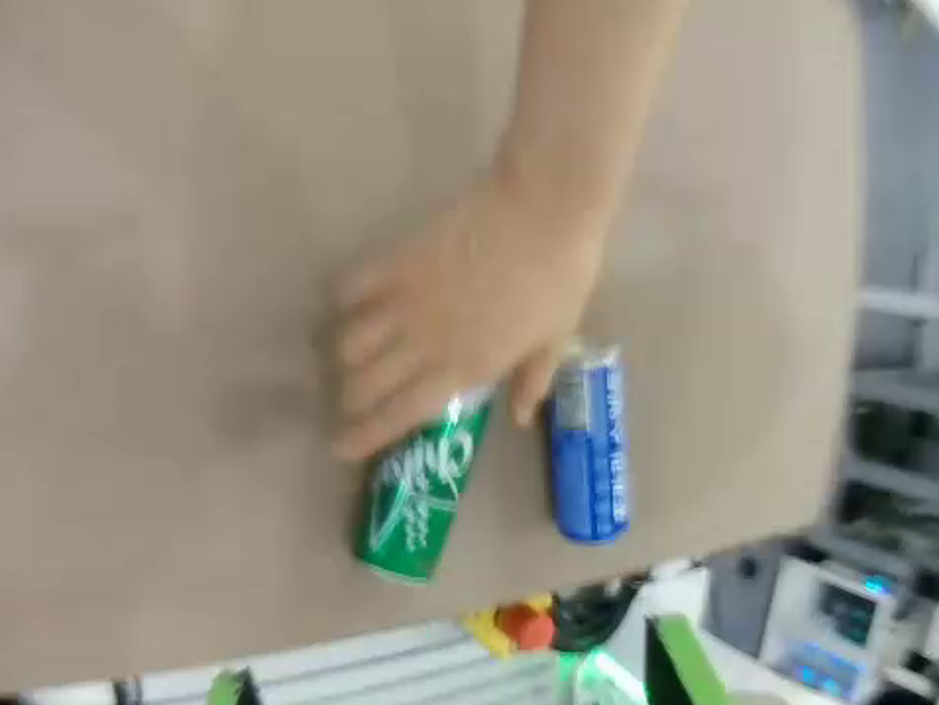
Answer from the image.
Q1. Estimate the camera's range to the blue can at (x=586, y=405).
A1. ~45.3 cm

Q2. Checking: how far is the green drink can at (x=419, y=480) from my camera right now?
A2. ~40.0 cm

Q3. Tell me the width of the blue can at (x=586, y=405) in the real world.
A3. ~5.1 cm

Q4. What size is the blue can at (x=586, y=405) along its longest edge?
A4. ~13.5 cm

